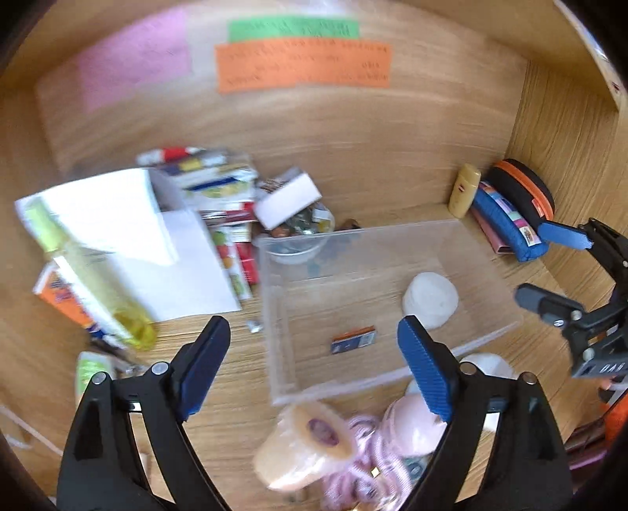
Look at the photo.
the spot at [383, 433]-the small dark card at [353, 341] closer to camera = the spot at [383, 433]
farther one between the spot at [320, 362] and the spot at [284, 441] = the spot at [320, 362]
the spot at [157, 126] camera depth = 210 mm
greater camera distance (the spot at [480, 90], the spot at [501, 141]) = the spot at [501, 141]
